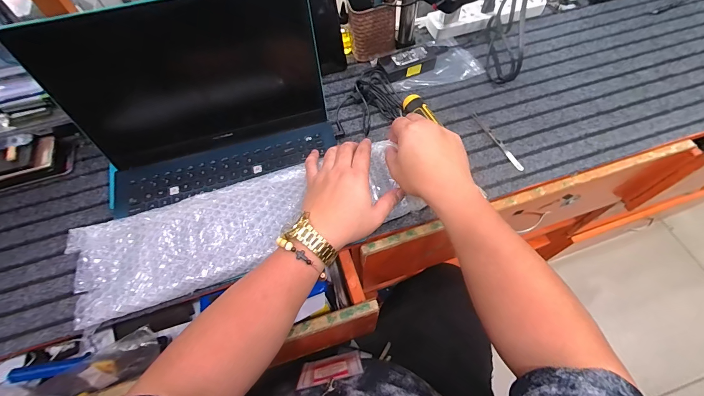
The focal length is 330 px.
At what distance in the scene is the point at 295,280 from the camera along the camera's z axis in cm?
38.4

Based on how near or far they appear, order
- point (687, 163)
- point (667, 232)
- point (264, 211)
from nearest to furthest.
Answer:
point (264, 211) < point (687, 163) < point (667, 232)

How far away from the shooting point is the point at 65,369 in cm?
54.2

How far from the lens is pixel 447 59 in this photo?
0.658 meters

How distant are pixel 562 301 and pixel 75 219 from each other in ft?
2.337

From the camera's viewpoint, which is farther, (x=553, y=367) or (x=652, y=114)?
(x=652, y=114)

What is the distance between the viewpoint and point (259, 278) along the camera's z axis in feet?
1.247

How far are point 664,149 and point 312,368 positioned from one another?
69.2 centimetres

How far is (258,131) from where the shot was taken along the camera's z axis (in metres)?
0.575

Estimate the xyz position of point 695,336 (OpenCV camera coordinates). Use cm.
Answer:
(112.7, 45.3, 108.2)

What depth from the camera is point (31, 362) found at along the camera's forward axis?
1.804 ft

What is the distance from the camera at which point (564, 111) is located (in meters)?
0.601

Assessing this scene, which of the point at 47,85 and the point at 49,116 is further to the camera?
the point at 49,116

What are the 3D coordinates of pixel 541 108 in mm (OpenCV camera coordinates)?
(349, -164, 606)

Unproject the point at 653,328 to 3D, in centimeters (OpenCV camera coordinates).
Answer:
(100.3, 43.2, 109.6)

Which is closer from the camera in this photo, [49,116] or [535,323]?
[535,323]

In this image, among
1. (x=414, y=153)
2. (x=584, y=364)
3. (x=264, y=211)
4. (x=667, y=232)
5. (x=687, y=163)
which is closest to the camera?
(x=584, y=364)

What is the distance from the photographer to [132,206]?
1.733 ft

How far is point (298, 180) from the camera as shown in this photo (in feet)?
1.601

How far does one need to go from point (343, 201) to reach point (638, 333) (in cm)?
125.3

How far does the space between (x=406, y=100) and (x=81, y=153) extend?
2.008ft

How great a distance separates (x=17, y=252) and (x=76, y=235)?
6.27 inches

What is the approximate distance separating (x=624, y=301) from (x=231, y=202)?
133.6 cm
